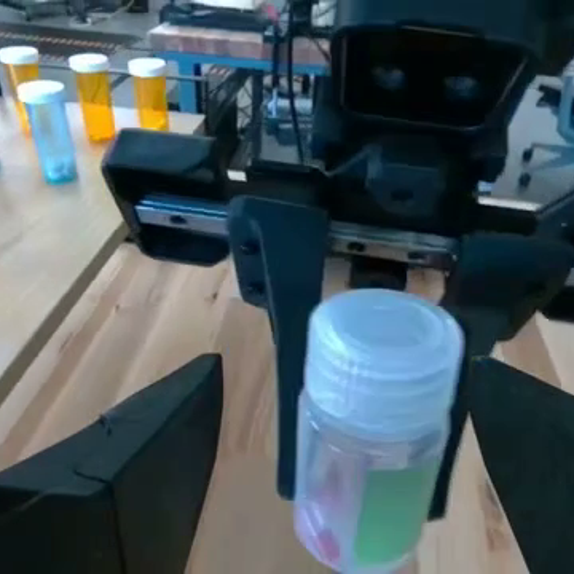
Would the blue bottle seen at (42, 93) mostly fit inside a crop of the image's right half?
No.
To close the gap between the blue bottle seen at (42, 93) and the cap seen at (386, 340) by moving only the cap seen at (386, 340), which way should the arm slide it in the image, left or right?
Left.
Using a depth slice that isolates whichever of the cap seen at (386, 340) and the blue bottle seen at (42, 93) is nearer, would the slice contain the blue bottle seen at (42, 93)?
No.
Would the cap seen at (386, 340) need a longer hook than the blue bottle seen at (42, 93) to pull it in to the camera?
No.
